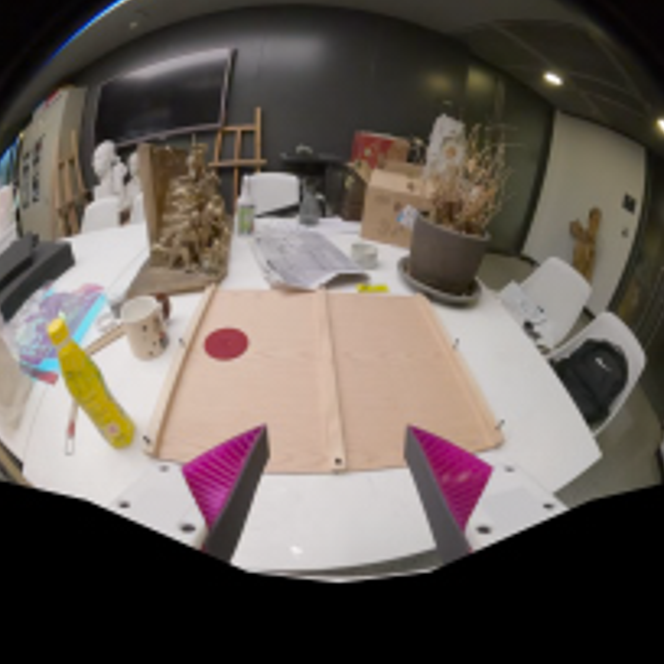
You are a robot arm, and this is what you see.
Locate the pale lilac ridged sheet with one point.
I can't spot any pale lilac ridged sheet.
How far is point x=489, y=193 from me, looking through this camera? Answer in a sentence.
I'd say 61.4 cm.
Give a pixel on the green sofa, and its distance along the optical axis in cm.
I can't find the green sofa in this picture.
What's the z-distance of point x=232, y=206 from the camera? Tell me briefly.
Estimated at 239.2 cm.
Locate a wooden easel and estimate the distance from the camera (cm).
x=235, y=141, 199.1 cm
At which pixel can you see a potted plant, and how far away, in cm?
x=454, y=229, 68.1 cm
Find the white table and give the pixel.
x=528, y=444
